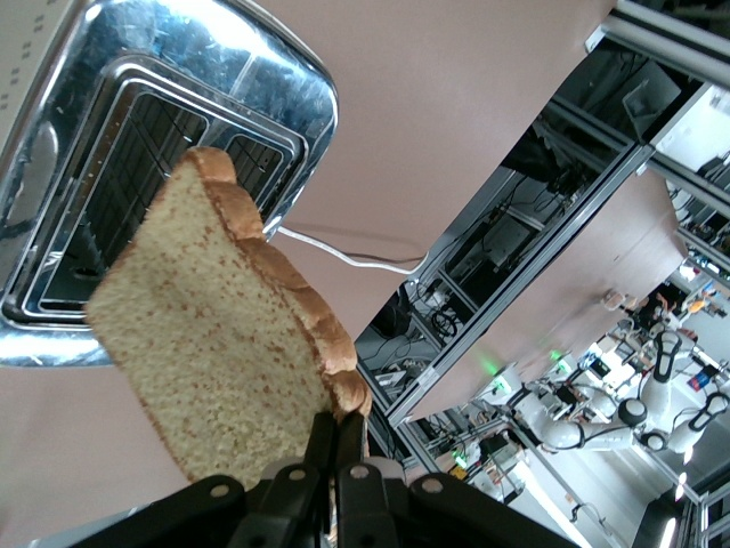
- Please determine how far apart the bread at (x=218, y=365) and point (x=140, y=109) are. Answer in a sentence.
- From the bread at (x=218, y=365) to point (x=140, y=109) it is 132mm.
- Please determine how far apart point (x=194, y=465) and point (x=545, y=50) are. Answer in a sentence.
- From point (x=194, y=465) to point (x=545, y=50) it is 674mm.
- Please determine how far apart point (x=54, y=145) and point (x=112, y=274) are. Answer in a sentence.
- From point (x=54, y=145) to point (x=112, y=274) it is 60mm.
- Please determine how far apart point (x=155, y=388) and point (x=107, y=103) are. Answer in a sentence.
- From point (x=155, y=388) to point (x=107, y=103) it is 126mm.
